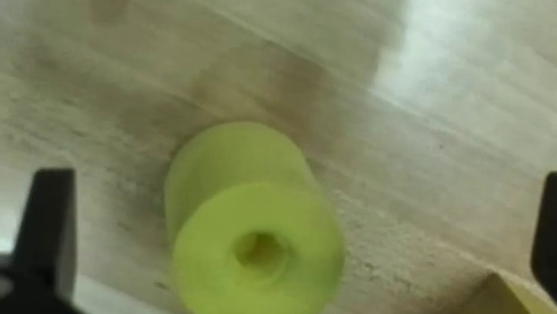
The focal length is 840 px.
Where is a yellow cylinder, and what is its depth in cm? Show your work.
Pixel: (248, 213)
Edges: (170, 238), (335, 217)
Apparent size = sqrt((335 - 170)^2 + (238 - 217)^2) = 166 px
Physical size: about 3.5 cm
Depth = focal length * physical size / apparent size = 840 * 3.5 / 166 = 17.7 cm
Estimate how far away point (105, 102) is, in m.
0.21
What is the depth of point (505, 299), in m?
0.22
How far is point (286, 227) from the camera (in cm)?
17.6
